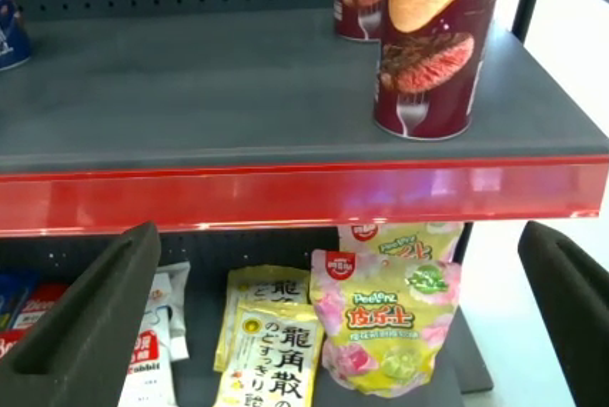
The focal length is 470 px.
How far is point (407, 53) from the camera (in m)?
0.262
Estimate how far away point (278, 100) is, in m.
0.340
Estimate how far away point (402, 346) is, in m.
0.577
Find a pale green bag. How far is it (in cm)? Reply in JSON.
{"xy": [395, 317], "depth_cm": 55.4}
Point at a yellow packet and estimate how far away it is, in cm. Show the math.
Location: (283, 349)
Edges: (229, 358), (314, 371)
Apparent size = √((314 − 229)² + (371 − 358)²) = 86 px
Actual size ≈ 11.7 cm
Depth = focal length × actual size / apparent size = 470 × 11.7 / 86 = 63.9 cm
